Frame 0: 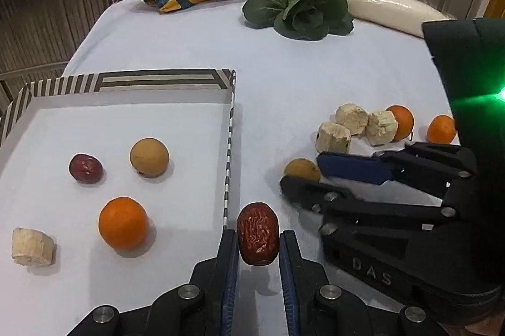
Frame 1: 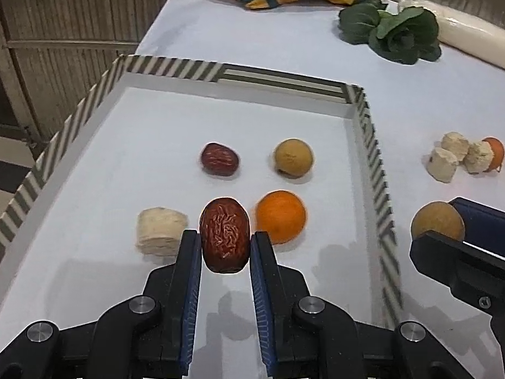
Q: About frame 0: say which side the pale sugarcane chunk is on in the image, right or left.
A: right
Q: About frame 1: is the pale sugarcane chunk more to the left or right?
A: left
